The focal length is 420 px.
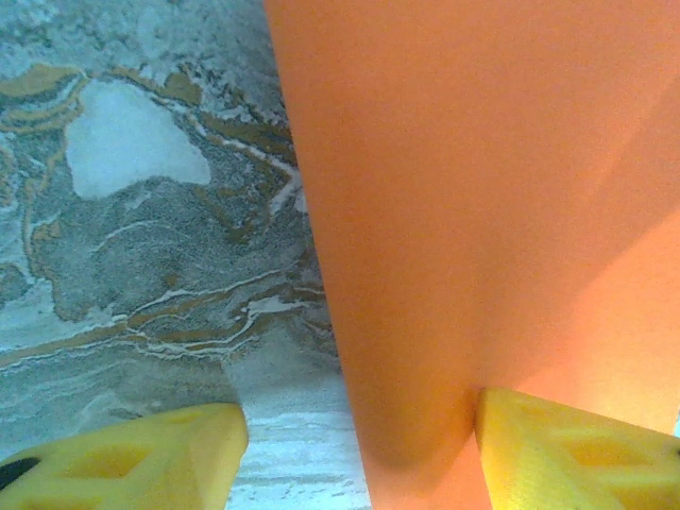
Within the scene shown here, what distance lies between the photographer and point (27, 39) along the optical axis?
58 mm

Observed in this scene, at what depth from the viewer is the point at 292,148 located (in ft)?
0.23

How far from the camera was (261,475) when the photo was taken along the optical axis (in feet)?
0.32

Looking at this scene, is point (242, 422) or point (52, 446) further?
point (242, 422)

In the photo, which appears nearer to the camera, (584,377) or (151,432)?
(151,432)

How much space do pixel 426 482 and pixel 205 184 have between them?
0.09 metres

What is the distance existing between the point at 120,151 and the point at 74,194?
0.035 feet

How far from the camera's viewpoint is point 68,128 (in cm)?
6.3

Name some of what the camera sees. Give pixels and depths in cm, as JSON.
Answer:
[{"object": "paper", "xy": [479, 191], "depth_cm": 7.9}]

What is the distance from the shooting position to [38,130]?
2.47 inches

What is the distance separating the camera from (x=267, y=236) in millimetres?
76

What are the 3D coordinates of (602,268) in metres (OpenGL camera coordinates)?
(0.057, -0.003, -0.091)

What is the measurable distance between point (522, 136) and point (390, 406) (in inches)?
2.45

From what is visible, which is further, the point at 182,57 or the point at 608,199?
the point at 608,199

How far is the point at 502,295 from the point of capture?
8.9 cm

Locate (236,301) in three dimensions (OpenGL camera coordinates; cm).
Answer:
(-2.1, -0.9, -8.0)

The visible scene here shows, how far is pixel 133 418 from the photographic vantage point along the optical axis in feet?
0.28
